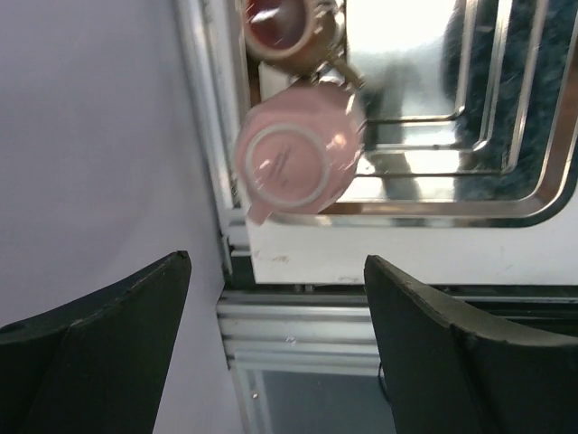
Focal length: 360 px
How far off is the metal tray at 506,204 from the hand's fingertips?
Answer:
~0.231m.
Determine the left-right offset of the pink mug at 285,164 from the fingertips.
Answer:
Right by 0.003m.
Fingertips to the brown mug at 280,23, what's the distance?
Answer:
~0.128m.
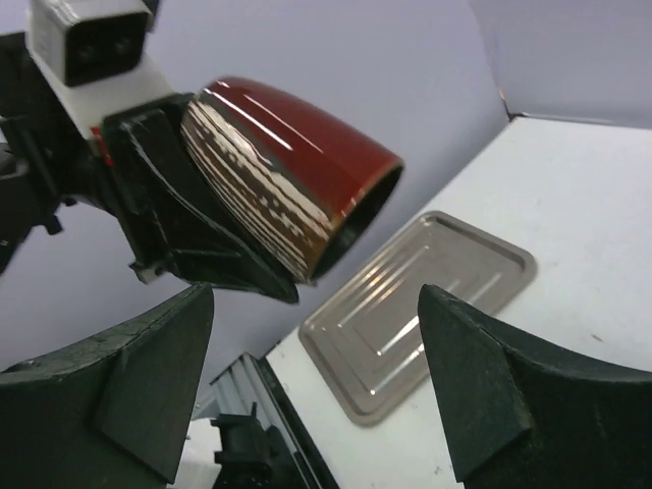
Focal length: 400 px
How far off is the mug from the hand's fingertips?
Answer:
~0.046m.
